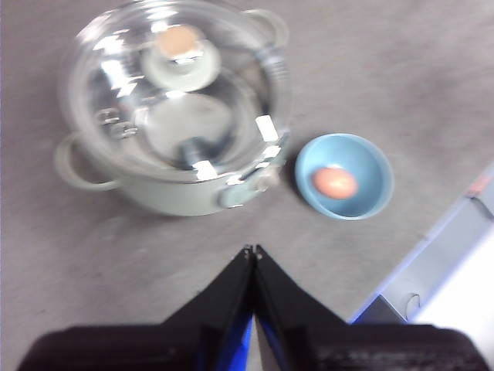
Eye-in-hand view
object width the brown egg at 333,182: 4 cm
the lid at 174,92 depth from viewpoint: 35 cm
the brown egg at 333,182 camera depth: 46 cm
